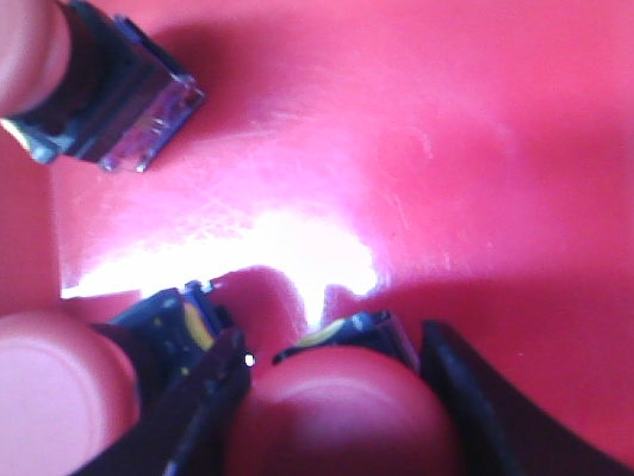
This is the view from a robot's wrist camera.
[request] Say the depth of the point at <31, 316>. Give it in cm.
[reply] 10.8 centimeters
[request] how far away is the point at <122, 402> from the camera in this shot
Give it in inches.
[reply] 4.2 inches
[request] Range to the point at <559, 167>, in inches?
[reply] 6.5 inches
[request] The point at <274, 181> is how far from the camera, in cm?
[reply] 17.7 centimeters
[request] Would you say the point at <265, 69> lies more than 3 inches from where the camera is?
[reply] yes
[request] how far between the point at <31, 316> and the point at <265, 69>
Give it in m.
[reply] 0.102 meters
